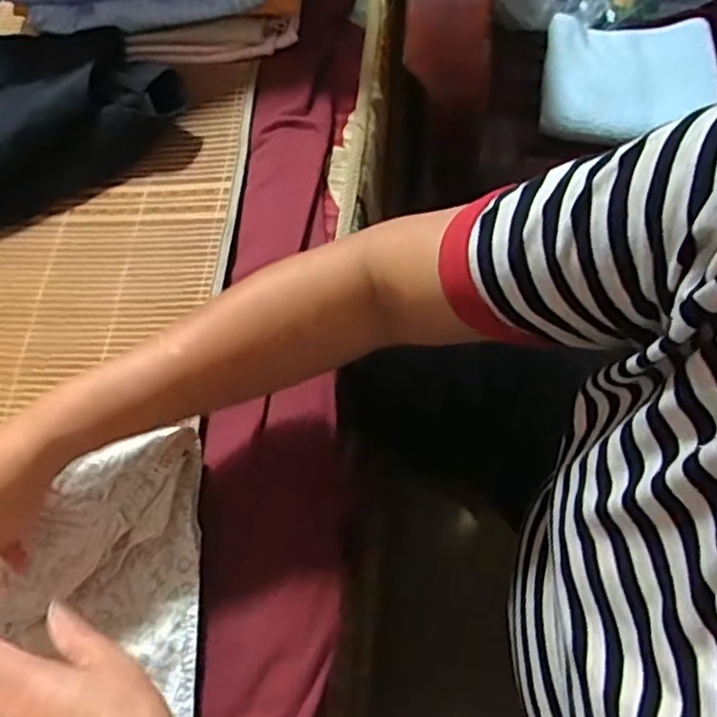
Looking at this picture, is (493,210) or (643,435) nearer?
(643,435)

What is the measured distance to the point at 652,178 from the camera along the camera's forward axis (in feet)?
0.930

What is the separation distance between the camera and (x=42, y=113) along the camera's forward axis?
0.559 m

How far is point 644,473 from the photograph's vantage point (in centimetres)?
31.0

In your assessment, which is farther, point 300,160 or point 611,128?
point 611,128

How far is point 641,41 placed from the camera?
745 mm

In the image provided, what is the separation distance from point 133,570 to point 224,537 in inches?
2.53

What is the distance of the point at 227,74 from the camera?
65.3 cm

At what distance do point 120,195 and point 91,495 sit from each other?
0.948 feet

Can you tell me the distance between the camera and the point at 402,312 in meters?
0.425

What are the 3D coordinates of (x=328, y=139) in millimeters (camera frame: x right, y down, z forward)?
(-27, -201, 627)

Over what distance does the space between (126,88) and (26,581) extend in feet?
1.346

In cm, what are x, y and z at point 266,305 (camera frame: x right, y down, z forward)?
(-5.4, -3.2, 40.5)

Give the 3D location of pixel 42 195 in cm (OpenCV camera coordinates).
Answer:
(-28.1, -14.5, 61.0)

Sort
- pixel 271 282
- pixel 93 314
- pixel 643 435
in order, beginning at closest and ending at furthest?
pixel 643 435 < pixel 271 282 < pixel 93 314

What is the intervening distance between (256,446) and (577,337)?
25.0cm

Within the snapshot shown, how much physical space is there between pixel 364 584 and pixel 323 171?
1.211ft

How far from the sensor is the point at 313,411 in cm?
51.0

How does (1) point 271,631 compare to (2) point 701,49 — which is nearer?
(1) point 271,631

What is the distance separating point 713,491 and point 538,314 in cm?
11.7

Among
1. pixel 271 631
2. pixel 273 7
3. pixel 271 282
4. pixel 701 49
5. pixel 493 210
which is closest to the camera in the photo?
pixel 493 210

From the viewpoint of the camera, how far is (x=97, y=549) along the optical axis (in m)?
0.455

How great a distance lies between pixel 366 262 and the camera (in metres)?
0.412
